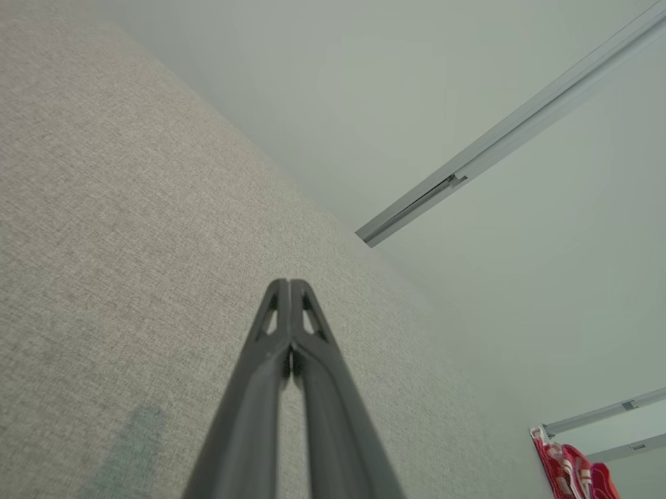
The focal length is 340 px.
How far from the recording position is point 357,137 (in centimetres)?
69.4

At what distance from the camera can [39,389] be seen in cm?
11.3

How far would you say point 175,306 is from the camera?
17.7 cm

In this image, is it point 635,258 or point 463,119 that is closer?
point 463,119

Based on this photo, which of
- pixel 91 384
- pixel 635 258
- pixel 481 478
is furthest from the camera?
pixel 635 258

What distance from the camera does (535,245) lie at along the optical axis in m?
0.83

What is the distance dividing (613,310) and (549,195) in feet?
1.37

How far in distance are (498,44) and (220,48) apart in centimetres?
48.0

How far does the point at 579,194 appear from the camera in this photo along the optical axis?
759mm

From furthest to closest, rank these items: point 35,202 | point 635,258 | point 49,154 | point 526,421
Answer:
point 635,258, point 526,421, point 49,154, point 35,202

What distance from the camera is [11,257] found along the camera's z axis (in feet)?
0.43

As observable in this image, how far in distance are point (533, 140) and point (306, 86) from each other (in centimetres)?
45.5

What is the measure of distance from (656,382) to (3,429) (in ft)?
4.85

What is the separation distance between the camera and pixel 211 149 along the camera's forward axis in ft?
1.02

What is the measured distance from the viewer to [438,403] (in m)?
0.34

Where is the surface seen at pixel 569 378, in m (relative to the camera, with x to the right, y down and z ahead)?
(0.717, 0.391, 1.061)

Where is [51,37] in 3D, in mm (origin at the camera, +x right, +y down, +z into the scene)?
(-216, -165, 238)

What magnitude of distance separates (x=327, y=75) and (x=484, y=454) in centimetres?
62.3

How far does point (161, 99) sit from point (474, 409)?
1.524 ft

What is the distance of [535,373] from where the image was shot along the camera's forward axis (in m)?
1.06

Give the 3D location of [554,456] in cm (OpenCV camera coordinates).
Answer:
(31.9, 29.8, 49.2)

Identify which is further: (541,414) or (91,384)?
(541,414)

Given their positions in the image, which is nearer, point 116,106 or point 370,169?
point 116,106
